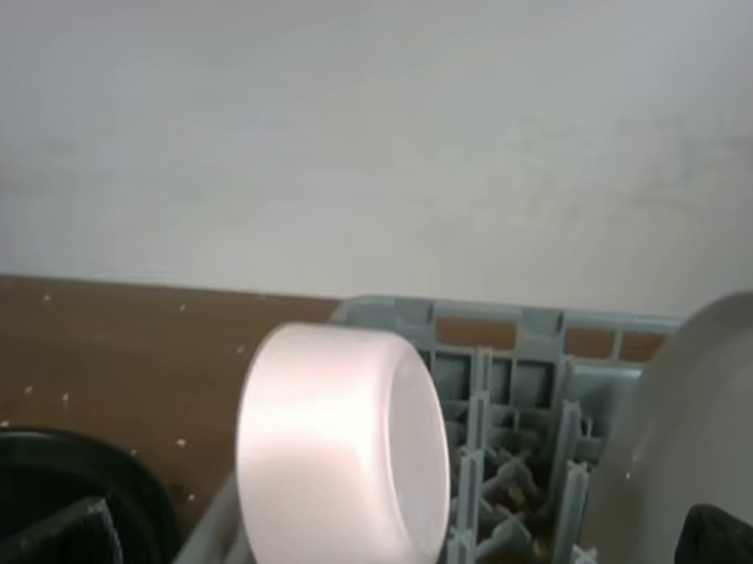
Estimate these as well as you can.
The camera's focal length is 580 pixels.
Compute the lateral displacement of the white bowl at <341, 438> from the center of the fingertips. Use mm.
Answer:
15 left
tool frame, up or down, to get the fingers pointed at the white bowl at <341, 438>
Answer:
down
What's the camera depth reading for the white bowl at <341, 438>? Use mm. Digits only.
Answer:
179
